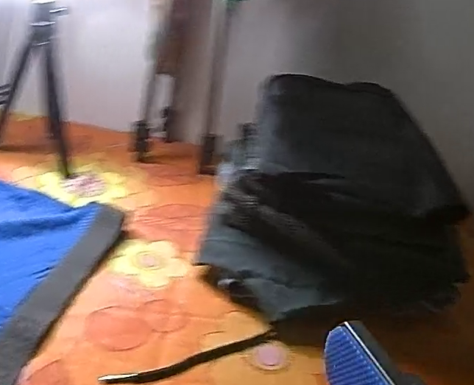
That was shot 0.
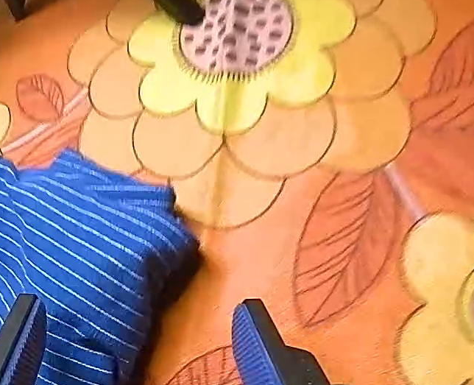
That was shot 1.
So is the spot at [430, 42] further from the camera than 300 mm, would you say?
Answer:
Nope
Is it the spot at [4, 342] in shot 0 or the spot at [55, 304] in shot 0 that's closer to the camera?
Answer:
The spot at [4, 342] in shot 0
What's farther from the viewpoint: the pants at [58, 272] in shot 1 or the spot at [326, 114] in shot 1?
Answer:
The spot at [326, 114] in shot 1
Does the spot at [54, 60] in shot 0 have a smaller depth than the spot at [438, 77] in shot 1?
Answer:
Nope
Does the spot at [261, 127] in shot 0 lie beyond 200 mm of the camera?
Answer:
Yep
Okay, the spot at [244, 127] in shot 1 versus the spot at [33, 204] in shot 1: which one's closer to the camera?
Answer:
The spot at [33, 204] in shot 1
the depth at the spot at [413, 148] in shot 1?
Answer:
Approximately 146 mm
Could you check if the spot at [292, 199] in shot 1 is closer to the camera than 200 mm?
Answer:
Yep
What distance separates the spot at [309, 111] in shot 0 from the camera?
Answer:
Approximately 436 mm
